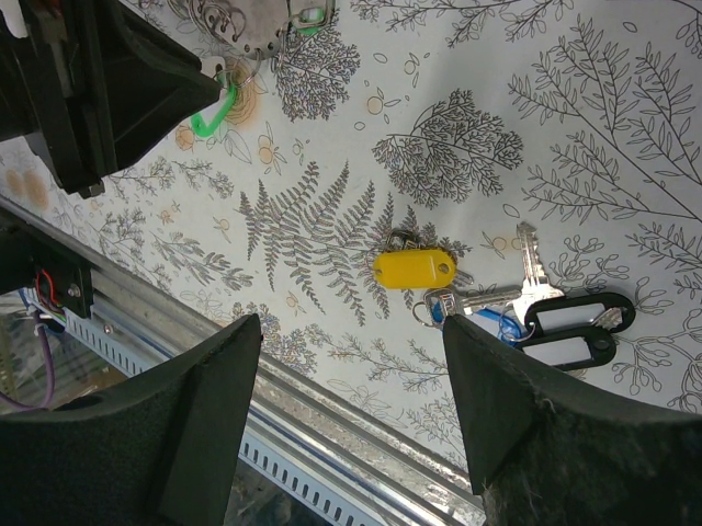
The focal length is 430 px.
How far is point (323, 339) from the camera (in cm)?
29.6
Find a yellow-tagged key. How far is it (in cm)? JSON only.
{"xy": [428, 267], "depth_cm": 23.2}
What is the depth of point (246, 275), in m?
0.313
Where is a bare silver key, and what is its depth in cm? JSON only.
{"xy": [538, 289], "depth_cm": 21.2}
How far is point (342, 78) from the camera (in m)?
0.226
